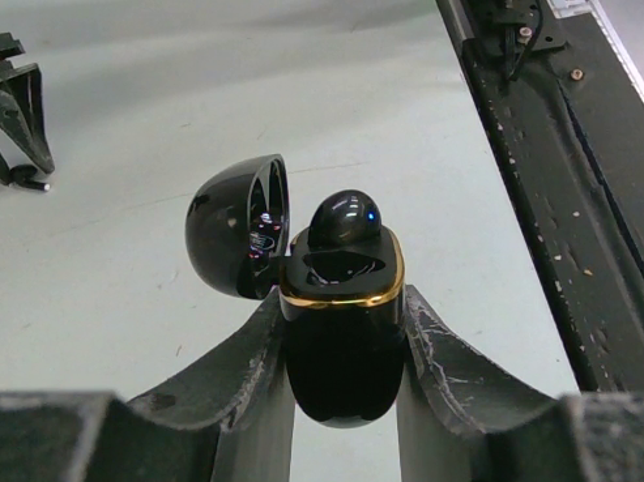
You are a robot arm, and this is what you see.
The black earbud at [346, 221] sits 4.5 cm from the gripper's fingertips.
